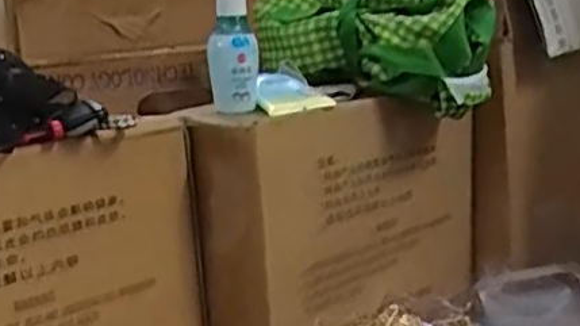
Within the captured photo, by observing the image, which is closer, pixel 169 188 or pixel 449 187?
pixel 169 188

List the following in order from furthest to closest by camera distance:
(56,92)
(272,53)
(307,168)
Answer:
(272,53), (307,168), (56,92)

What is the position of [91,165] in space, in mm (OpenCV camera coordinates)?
(-137, 2, 551)

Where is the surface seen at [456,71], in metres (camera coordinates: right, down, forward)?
(0.134, -0.074, 0.660)

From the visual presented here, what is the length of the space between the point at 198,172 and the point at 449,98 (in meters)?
0.212

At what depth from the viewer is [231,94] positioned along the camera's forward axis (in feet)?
2.081

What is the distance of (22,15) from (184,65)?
17.6 centimetres

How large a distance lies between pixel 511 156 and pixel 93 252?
0.391 m

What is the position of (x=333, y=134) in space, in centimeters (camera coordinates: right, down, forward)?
(3.4, -2.2, 63.6)

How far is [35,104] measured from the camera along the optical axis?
547mm

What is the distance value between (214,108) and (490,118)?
0.857 ft

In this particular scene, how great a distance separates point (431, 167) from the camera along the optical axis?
732 mm

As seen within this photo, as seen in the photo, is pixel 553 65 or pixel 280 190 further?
pixel 553 65

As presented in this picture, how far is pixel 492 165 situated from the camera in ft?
2.463

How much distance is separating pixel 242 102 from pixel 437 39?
0.541ft

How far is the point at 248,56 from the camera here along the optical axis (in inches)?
24.65

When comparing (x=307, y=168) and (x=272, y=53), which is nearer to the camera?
(x=307, y=168)

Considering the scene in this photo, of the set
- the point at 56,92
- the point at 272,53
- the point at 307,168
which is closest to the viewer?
the point at 56,92

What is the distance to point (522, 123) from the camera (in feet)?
2.508

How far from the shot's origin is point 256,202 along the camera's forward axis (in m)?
0.613

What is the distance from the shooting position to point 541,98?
784mm

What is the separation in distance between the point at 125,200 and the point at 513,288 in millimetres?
345

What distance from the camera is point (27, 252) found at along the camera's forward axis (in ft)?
1.737
